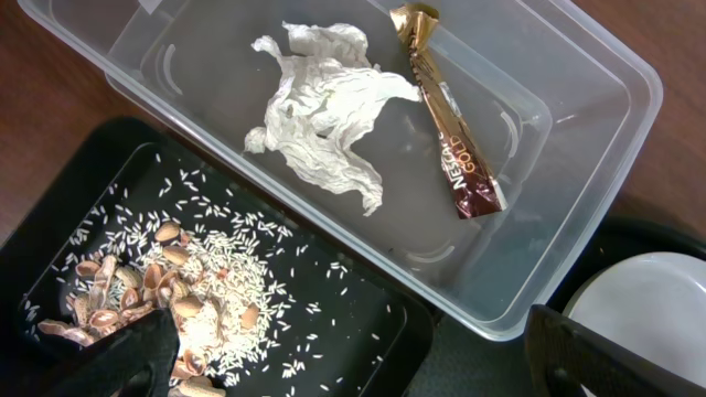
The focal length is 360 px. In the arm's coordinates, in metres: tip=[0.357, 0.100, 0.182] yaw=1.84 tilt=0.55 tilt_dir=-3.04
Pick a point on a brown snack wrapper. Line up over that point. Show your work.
Brown snack wrapper: at (479, 197)
Where the gripper would land: (327, 263)
Offset right in the image ≈ 0.113 m
Offset up in the image ≈ 0.052 m
Image right, in the arm's axes = (cos(yaw), sin(yaw)) = (cos(1.84), sin(1.84)) = (-0.266, 0.964)
Image up, in the arm's axes = (-sin(yaw), cos(yaw)) = (-0.964, -0.266)
Move = offset right · image right + offset up · image up = 0.113 · (-0.266, 0.964) + 0.052 · (-0.964, -0.266) = (-0.080, 0.095) m
Target = tip + move = (0.357, 0.100) + (-0.080, 0.095) = (0.277, 0.195) m
Length of the move = √((-0.080)² + 0.095²) = 0.124 m
Lined up already (within 0.02 m)? 0.124 ≥ 0.02, so no
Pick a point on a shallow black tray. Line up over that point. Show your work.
Shallow black tray: at (114, 163)
Where the gripper would land: (327, 263)
Offset right in the image ≈ -0.160 m
Offset up in the image ≈ 0.074 m
Image right, in the arm's axes = (cos(yaw), sin(yaw)) = (cos(1.84), sin(1.84)) = (-0.266, 0.964)
Image up, in the arm's axes = (-sin(yaw), cos(yaw)) = (-0.964, -0.266)
Move = offset right · image right + offset up · image up = -0.160 · (-0.266, 0.964) + 0.074 · (-0.964, -0.266) = (-0.029, -0.174) m
Target = tip + move = (0.357, 0.100) + (-0.029, -0.174) = (0.328, -0.074) m
Length of the move = √((-0.029)² + (-0.174)²) = 0.176 m
Lined up already (within 0.02 m)? 0.176 ≥ 0.02, so no
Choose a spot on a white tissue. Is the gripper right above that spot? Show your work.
White tissue: at (334, 93)
Where the gripper would land: (327, 263)
Offset right in the image ≈ 0.001 m
Offset up in the image ≈ 0.119 m
Image right, in the arm's axes = (cos(yaw), sin(yaw)) = (cos(1.84), sin(1.84)) = (-0.266, 0.964)
Image up, in the arm's axes = (-sin(yaw), cos(yaw)) = (-0.964, -0.266)
Move = offset right · image right + offset up · image up = 0.001 · (-0.266, 0.964) + 0.119 · (-0.964, -0.266) = (-0.115, -0.031) m
Target = tip + move = (0.357, 0.100) + (-0.115, -0.031) = (0.242, 0.069) m
Length of the move = √((-0.115)² + (-0.031)²) = 0.119 m
Lined up (within 0.02 m)? 0.119 ≥ 0.02, so no
